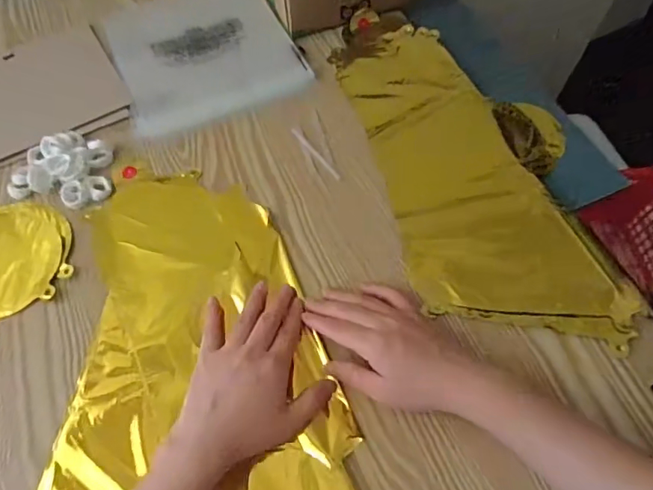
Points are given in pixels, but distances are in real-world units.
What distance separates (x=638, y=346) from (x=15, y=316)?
1.778 ft

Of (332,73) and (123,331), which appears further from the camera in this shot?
(332,73)

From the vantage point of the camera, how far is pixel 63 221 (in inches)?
18.32

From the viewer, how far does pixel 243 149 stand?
51.3cm

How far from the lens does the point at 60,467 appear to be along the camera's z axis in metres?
0.36

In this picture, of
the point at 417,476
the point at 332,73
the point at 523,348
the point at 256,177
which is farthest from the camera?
the point at 332,73

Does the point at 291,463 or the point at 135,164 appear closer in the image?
the point at 291,463

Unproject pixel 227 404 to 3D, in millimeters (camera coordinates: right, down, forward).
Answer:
(-72, 114, 341)

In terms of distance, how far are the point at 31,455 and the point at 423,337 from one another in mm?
321

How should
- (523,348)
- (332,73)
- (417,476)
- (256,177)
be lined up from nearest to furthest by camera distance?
(417,476)
(523,348)
(256,177)
(332,73)

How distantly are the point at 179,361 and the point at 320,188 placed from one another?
0.708 ft

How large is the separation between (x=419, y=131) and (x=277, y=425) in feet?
1.13

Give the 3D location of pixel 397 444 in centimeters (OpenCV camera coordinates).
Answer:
(5.5, 15.5, 37.3)

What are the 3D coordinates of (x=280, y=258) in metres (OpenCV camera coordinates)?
(-0.044, 0.012, 0.446)

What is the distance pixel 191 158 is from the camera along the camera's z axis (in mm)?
509

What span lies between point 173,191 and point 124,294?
0.387 feet

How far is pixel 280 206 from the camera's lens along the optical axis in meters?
0.48

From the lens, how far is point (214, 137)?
1.723ft

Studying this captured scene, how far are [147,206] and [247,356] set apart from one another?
8.11 inches

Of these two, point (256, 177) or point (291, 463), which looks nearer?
point (291, 463)

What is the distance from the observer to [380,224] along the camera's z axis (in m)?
0.47

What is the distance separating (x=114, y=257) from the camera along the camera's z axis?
450mm

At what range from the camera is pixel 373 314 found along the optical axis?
39.0 cm
